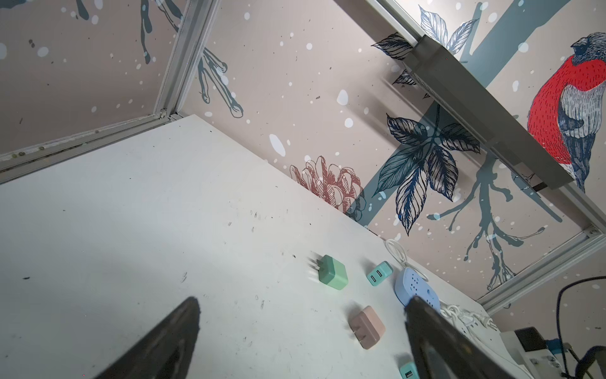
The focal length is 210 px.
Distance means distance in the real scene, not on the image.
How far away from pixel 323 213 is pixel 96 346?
44.9 centimetres

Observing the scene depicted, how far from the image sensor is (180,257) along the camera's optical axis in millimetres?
254

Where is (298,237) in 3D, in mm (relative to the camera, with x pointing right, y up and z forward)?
(-6, -98, 420)

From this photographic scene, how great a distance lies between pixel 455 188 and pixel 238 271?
65.5 cm

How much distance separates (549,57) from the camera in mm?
491

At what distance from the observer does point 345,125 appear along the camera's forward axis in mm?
567

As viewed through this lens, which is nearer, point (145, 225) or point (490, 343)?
point (145, 225)

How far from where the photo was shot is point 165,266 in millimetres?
236

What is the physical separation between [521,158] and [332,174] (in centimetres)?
39.8

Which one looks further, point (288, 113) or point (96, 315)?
point (288, 113)

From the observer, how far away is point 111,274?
8.01 inches

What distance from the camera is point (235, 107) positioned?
548mm

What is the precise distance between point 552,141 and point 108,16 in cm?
98.3

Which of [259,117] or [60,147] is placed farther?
[259,117]

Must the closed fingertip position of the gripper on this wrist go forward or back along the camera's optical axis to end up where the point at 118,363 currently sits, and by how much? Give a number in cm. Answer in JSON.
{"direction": "back", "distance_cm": 3.2}

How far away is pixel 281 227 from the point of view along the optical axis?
16.20 inches

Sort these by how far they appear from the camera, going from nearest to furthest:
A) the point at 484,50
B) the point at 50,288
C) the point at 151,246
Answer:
1. the point at 50,288
2. the point at 151,246
3. the point at 484,50

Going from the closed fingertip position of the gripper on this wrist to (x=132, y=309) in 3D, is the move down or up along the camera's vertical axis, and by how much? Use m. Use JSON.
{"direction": "down", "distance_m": 0.055}

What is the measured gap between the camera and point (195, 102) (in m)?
0.543

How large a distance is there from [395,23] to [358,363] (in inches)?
22.13

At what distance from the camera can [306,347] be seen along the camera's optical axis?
0.869 ft

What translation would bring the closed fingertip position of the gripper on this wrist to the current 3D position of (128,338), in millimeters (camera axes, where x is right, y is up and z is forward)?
(-145, -70, 85)

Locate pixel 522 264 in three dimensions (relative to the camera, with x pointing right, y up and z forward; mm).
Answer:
(763, -256, 732)

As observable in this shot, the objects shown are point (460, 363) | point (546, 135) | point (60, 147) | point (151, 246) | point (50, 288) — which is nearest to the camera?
point (460, 363)

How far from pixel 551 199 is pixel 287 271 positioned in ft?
2.708

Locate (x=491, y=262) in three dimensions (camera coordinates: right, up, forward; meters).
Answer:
(0.660, -0.254, 0.738)

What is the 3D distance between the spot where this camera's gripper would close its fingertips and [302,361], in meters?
0.212
